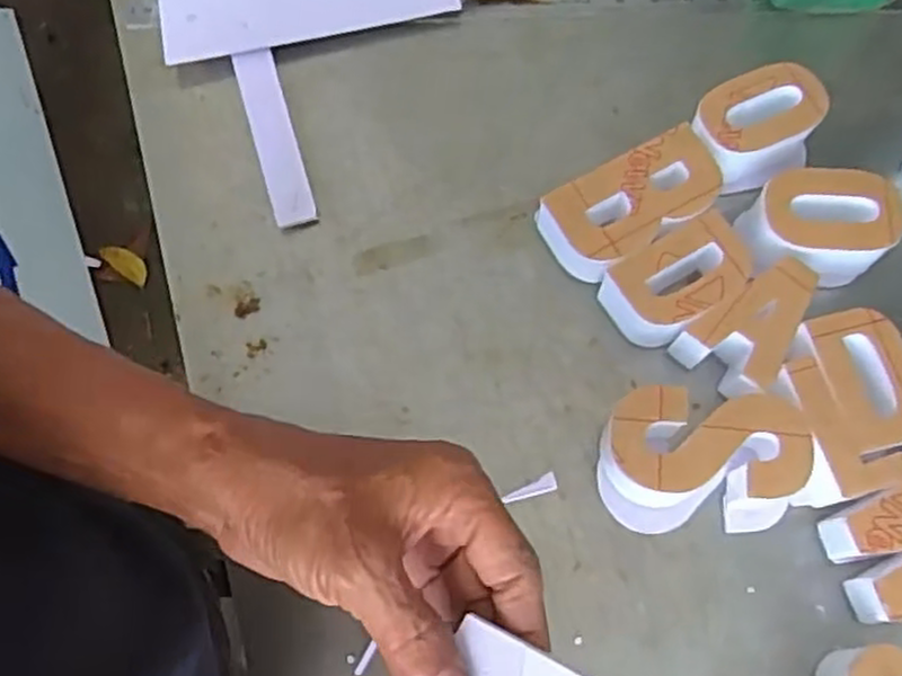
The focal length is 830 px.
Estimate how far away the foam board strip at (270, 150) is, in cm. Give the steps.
Opposite edges: (249, 51), (299, 225)
Actual size ≈ 12.7 cm
Size in the image = √((299 - 249)² + (225 - 51)²) = 181 px
Depth = focal length × actual size / size in the image = 830 × 12.7 / 181 = 58.2 cm
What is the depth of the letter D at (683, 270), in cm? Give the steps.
Opposite edges: (615, 326), (739, 238)
Actual size ≈ 9.6 cm
Size in the image = √((739 - 615)² + (326 - 238)²) = 152 px
Depth = focal length × actual size / size in the image = 830 × 9.6 / 152 = 52.4 cm
